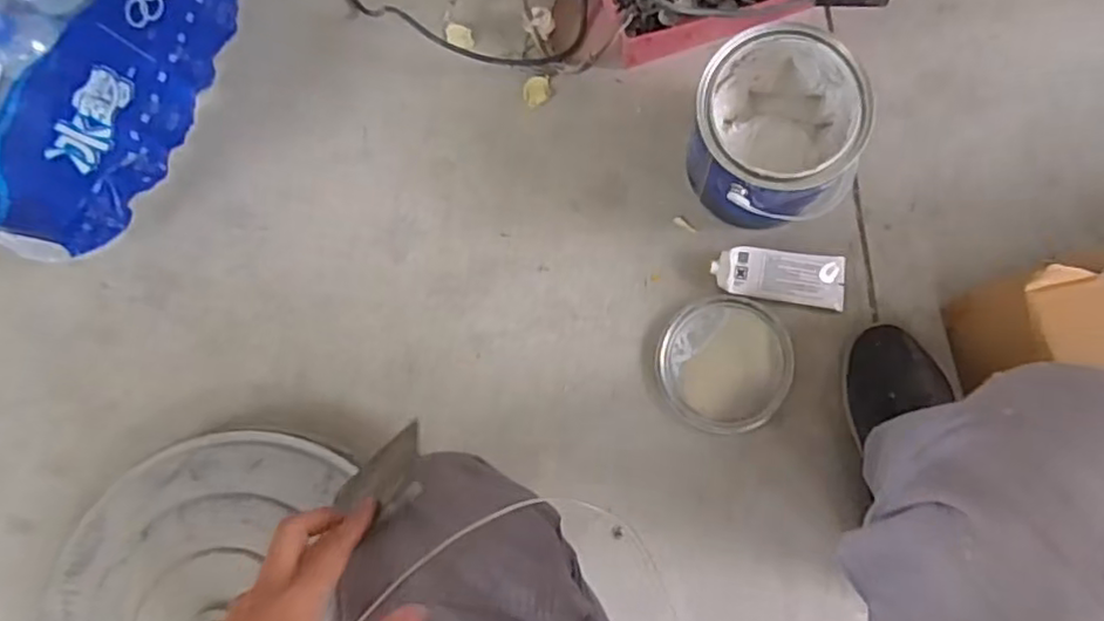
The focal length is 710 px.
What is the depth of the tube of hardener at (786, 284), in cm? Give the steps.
Edge pixels: (710, 270), (845, 285)
True size ≈ 14.1 cm
Size in pixels = √((845 − 710)² + (285 − 270)²) = 136 px
Distance = focal length × true size ÷ size in pixels = 710 × 14.1 ÷ 136 = 73.6 cm
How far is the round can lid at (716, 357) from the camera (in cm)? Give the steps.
Edge pixels: (654, 364), (794, 364)
True size ≈ 14.6 cm
Size in pixels = 794 − 654 = 140 px
Distance = focal length × true size ÷ size in pixels = 710 × 14.6 ÷ 140 = 74.0 cm
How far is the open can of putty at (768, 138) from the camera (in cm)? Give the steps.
Edge pixels: (775, 23), (775, 228)
True size ≈ 19.8 cm
Size in pixels = 228 − 23 = 205 px
Distance = focal length × true size ÷ size in pixels = 710 × 19.8 ÷ 205 = 68.6 cm
